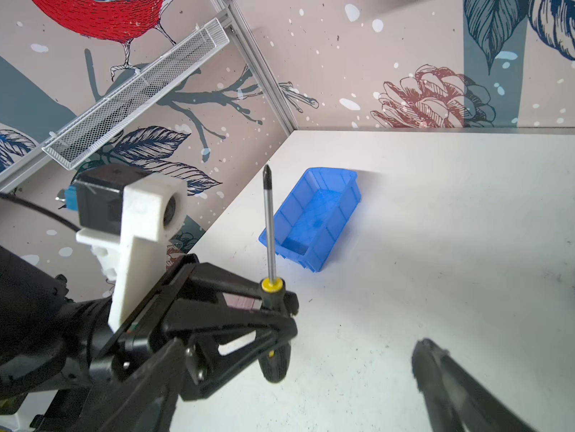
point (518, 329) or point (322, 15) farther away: point (322, 15)
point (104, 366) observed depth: 133mm
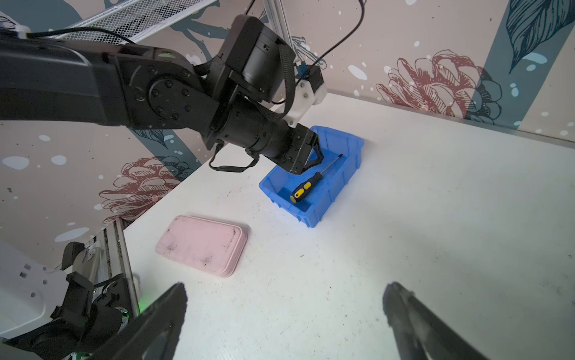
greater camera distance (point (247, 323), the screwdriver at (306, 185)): the screwdriver at (306, 185)
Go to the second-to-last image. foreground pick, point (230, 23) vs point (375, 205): point (375, 205)
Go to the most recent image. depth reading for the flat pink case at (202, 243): 406mm
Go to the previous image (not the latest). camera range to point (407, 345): 304mm
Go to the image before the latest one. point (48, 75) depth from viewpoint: 523mm
